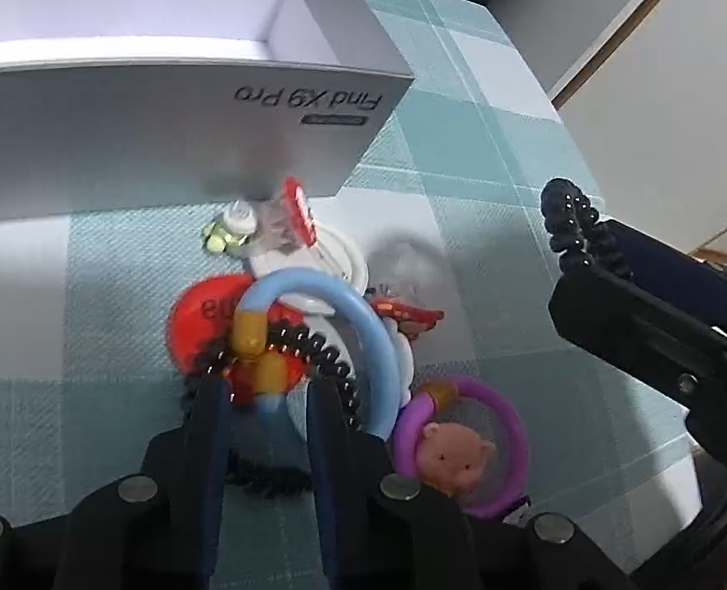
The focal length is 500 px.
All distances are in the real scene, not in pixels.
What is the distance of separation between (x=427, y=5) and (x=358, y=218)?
21.7 centimetres

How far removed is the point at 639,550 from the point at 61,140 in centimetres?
27.5

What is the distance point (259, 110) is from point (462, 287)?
0.11 m

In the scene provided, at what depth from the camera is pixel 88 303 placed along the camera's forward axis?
13.1 centimetres

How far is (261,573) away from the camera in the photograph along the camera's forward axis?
122 mm

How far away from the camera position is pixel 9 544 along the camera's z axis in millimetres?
55

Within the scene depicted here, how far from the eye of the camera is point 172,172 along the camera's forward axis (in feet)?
0.46

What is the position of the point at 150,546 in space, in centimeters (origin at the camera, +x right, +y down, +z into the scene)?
(-3.1, 3.9, 6.6)

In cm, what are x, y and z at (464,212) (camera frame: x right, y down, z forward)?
(4.6, -3.6, 22.2)

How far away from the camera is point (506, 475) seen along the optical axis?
17.1cm

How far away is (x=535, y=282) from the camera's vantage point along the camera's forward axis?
0.732ft

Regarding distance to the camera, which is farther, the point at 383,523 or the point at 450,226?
the point at 450,226

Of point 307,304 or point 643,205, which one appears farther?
point 643,205

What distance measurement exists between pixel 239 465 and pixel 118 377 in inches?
1.64

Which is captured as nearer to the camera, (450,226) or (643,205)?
(450,226)

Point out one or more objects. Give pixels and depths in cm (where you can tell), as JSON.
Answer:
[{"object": "open box", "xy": [69, 139], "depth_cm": 11.0}, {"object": "blue ring", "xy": [352, 335]}]

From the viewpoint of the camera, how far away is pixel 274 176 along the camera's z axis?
16.5cm

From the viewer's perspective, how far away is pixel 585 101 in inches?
19.20
